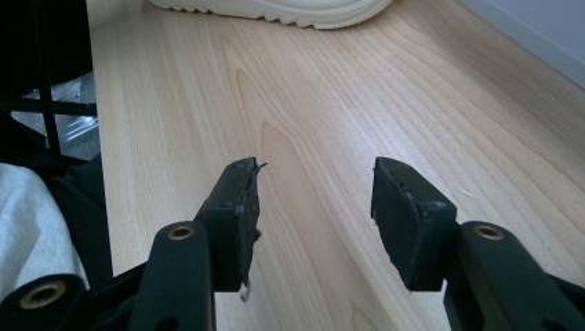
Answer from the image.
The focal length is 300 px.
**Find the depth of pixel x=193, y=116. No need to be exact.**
9 inches

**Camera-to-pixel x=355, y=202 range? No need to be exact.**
7 inches

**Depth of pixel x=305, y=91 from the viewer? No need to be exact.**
8 inches

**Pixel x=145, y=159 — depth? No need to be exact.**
9 inches

